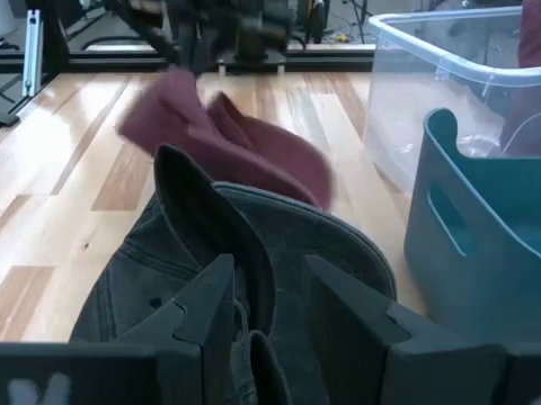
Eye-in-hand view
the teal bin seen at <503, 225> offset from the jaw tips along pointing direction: 0.063 m
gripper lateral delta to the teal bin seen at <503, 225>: right 0.117 m
